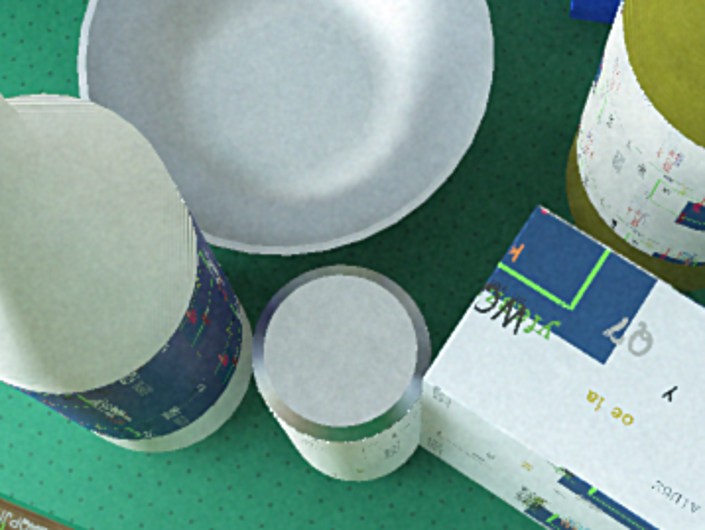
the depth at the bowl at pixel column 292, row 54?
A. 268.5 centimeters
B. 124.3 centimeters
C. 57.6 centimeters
C
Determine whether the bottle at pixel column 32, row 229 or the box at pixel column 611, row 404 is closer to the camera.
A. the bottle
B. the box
A
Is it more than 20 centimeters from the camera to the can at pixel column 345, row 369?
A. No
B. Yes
B
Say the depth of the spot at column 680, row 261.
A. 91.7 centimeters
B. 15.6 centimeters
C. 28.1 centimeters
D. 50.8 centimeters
D
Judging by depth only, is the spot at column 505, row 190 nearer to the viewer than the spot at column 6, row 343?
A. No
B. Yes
A
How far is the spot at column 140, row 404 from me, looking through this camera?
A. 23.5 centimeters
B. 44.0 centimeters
B
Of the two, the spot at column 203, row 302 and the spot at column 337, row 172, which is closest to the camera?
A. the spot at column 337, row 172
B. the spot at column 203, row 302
B
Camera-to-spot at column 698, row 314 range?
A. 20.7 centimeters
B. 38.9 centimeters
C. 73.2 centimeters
B
